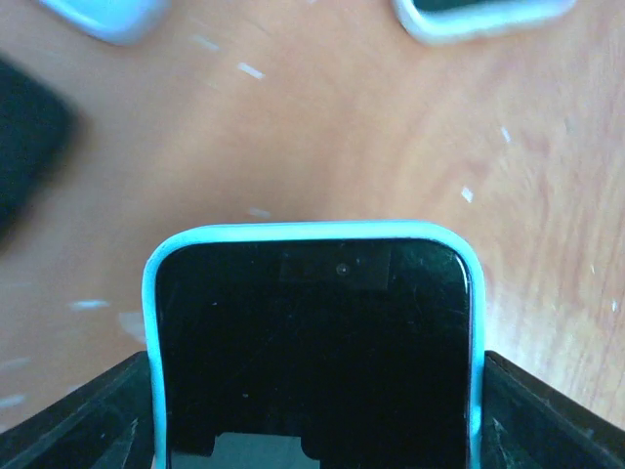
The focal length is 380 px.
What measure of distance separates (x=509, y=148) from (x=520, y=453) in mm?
127

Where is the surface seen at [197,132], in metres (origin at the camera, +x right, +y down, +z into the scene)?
(-0.045, -0.042, 0.153)

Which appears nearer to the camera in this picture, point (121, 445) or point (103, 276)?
point (121, 445)

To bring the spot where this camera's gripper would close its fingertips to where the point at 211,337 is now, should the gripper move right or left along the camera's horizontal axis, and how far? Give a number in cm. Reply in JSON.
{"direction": "left", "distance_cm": 2.3}

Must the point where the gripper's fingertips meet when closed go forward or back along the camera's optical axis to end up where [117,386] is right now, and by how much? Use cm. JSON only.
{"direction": "back", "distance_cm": 2.2}

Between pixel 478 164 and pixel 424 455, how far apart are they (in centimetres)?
11.8

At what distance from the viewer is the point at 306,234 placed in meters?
0.08

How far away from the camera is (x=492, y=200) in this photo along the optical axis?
158 mm

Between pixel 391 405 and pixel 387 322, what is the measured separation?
0.060 ft

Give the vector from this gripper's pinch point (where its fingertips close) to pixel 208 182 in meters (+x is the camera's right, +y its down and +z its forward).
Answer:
(-0.041, -0.056, 0.057)

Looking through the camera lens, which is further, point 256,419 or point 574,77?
point 574,77

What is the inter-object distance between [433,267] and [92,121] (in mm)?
143

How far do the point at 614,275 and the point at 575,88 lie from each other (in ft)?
0.27

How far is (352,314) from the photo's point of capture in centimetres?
8.3

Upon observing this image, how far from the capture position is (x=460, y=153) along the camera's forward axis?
158mm

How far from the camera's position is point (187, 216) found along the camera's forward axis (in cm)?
15.0

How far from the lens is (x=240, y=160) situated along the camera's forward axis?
153 millimetres

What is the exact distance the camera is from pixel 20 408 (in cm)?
14.1

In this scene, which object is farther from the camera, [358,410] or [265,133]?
[265,133]

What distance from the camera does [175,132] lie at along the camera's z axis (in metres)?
0.15

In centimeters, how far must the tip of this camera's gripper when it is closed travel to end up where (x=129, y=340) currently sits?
8.7

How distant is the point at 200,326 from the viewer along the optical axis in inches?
3.37

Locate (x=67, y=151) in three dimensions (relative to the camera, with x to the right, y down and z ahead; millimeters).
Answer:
(-96, -33, 150)

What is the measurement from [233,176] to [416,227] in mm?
91

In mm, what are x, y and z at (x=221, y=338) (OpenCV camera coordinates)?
(-20, 23, 86)
